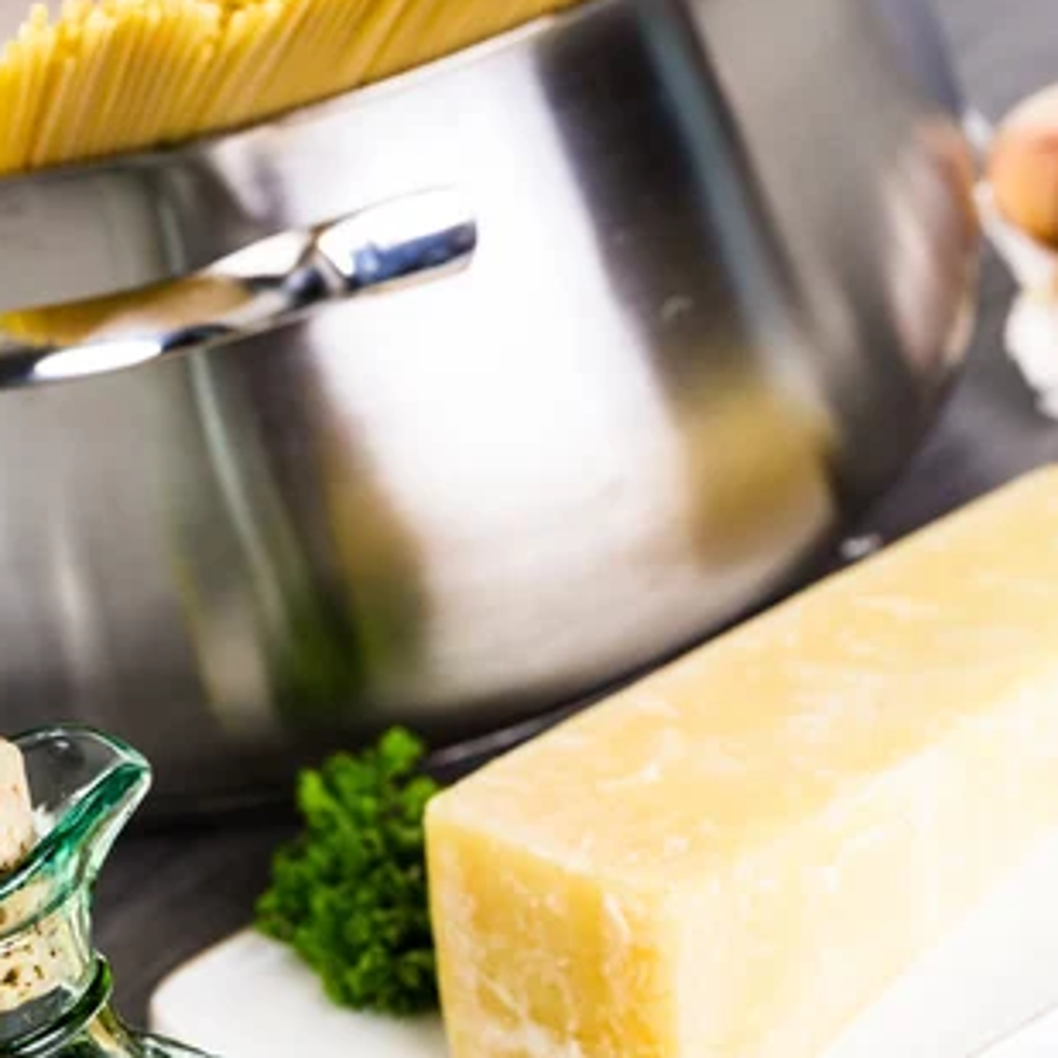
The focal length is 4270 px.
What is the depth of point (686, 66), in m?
0.645
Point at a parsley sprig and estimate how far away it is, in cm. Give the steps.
Position in the image: (361, 878)
Endpoints: (361, 754), (361, 1004)
Apparent size = 1004 - 754 = 250 px
Real size ~ 3.8 cm
Depth = focal length * real size / apparent size = 4270 * 3.8 / 250 = 64.9 cm
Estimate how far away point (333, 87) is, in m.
0.617
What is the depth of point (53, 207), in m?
0.617
